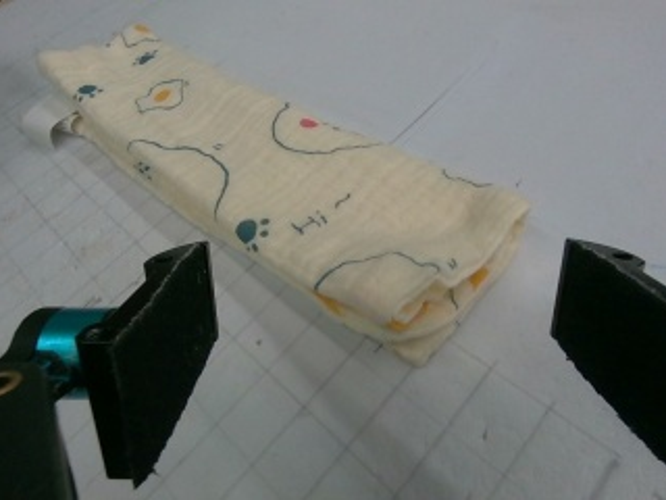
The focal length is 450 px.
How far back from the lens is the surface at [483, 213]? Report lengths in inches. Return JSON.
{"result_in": 5.9}
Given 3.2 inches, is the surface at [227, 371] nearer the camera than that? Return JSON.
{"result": false}
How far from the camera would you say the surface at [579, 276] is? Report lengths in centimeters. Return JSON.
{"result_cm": 9.0}
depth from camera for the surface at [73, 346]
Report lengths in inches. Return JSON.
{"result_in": 2.8}
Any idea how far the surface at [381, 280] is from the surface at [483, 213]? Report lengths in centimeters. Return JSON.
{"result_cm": 4.7}
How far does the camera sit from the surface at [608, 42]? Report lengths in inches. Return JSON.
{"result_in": 8.5}
